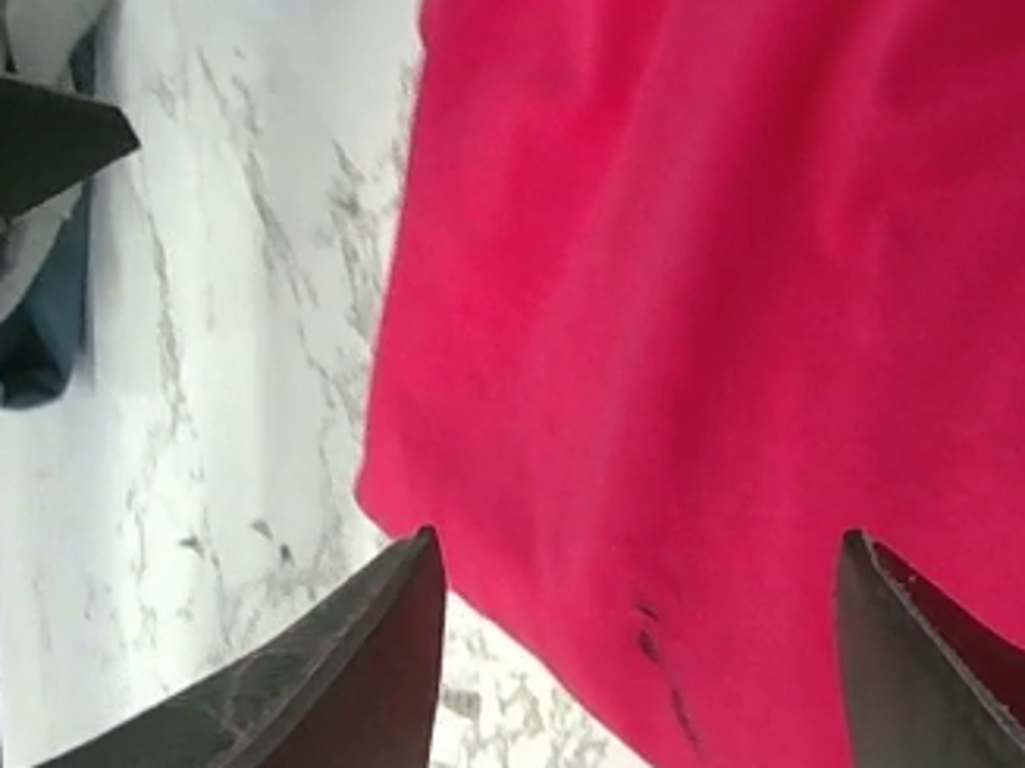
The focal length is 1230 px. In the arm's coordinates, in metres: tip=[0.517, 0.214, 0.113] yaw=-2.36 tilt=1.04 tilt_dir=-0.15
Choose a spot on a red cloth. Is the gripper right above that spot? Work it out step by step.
Red cloth: pixel (898, 161)
Going straight down, the gripper lands at: (934, 498)
Offset right in the picture ~ -0.004 m
Offset up in the picture ~ 0.052 m
Picture right, in the arm's axes = (cos(yaw), sin(yaw)) = (cos(-2.36), sin(-2.36)) = (-0.710, -0.704)
Picture up, in the arm's axes = (-sin(yaw), cos(yaw)) = (0.704, -0.710)
Move = offset right * picture right + offset up * picture up = -0.004 * (-0.710, -0.704) + 0.052 * (0.704, -0.710) = (0.039, -0.034) m
Target = tip + move = (0.517, 0.214) + (0.039, -0.034) = (0.556, 0.180) m
Length of the move = sqrt(0.039**2 + (-0.034)**2) = 0.052 m
Lined up (within 0.02 m)? 0.052 >= 0.02, so no
